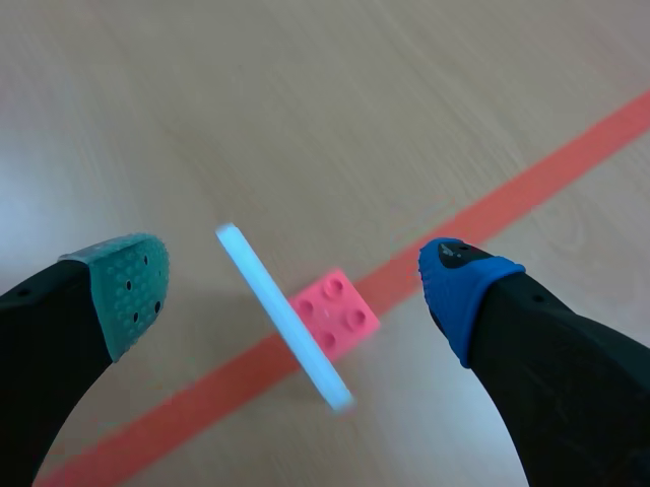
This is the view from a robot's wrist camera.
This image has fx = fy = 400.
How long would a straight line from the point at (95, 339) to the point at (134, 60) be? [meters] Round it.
0.21
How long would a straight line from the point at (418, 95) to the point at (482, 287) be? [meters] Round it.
0.17
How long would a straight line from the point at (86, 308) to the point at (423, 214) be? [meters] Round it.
0.16
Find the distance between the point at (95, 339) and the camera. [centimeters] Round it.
10
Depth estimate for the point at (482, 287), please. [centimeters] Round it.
10
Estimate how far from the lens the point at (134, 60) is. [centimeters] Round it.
24
